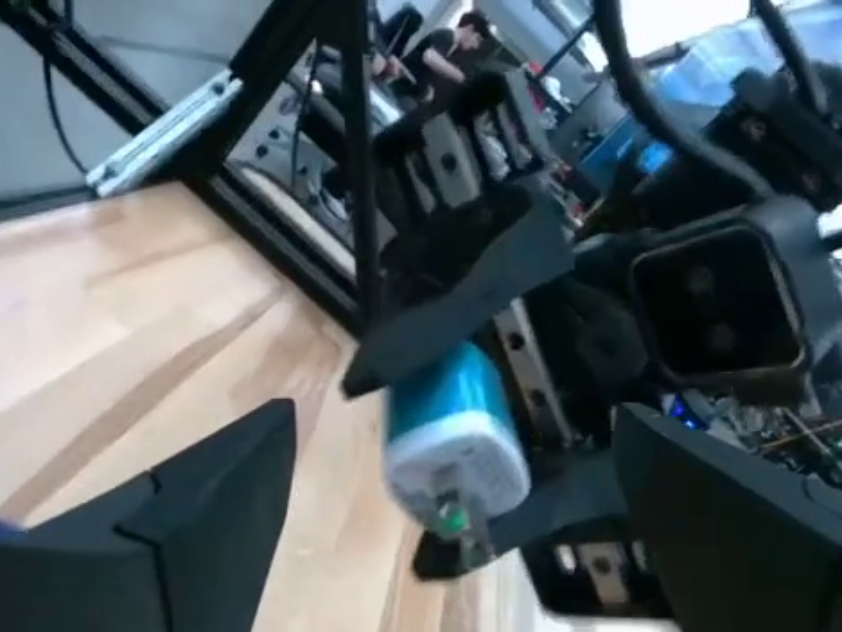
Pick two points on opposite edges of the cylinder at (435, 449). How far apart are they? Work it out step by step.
True size ≈ 3.3 cm
Edge pixels: (385, 472), (511, 415)
Apparent size = √((511 - 385)² + (472 - 415)²) = 138 px
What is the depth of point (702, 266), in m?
0.175
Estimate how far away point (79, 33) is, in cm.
55.4
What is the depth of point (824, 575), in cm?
6.0
